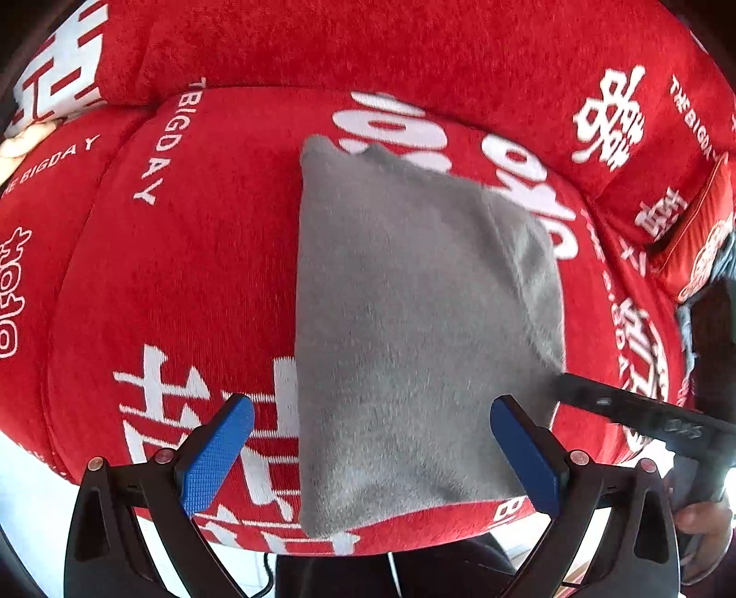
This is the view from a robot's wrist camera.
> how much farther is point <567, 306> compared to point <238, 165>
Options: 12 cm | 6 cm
6 cm
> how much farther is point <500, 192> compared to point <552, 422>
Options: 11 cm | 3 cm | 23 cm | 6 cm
11 cm
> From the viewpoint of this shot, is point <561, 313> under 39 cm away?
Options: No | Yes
Yes
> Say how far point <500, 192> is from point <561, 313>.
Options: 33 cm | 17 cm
17 cm
